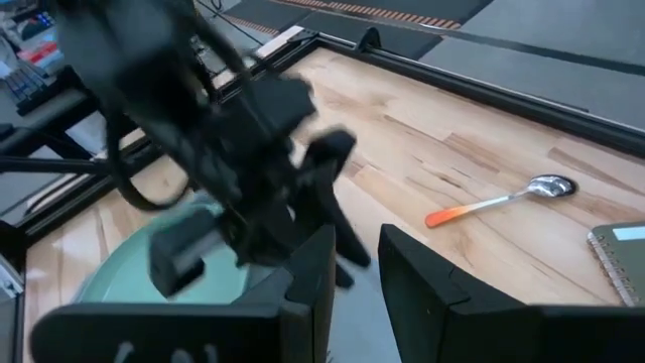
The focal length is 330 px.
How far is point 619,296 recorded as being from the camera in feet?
0.95

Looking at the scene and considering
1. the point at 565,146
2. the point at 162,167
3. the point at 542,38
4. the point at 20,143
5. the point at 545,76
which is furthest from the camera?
the point at 542,38

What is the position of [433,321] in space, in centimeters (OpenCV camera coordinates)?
(2.1, 2.7, 6.3)

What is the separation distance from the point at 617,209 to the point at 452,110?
0.813ft

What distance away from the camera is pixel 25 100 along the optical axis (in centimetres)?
102.8

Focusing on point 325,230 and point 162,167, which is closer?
point 325,230

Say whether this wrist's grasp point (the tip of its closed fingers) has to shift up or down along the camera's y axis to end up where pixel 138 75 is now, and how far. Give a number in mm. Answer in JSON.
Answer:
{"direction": "up", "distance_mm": 78}

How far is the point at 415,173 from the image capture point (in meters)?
0.45

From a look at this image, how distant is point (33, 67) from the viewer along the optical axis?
99.9 centimetres

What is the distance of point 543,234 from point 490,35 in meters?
2.49

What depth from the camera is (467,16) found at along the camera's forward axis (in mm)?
2658

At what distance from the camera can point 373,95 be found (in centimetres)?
60.4

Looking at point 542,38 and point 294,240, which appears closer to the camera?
point 294,240

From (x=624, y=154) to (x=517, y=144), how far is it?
0.356 ft

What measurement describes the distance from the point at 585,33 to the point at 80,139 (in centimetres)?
274.5

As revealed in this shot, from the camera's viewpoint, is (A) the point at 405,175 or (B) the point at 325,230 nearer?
(B) the point at 325,230

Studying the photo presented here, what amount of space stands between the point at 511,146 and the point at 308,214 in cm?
32.2

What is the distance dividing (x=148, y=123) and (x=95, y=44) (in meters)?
0.05

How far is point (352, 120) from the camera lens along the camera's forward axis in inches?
22.69

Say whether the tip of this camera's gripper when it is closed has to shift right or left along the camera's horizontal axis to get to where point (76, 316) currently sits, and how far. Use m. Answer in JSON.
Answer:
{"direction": "left", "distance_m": 0.037}

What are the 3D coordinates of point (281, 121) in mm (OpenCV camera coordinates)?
(-27, -38, 202)

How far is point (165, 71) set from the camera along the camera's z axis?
186 mm

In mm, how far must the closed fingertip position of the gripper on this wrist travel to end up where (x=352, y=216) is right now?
332

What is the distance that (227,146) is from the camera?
224 millimetres

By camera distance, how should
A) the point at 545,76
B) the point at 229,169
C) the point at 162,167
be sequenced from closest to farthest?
the point at 229,169 → the point at 162,167 → the point at 545,76

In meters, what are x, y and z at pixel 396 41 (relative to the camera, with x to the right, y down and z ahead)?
(0.598, -1.199, 2.754)

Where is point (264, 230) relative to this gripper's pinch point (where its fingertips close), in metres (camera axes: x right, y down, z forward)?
(-0.050, 0.012, 0.100)
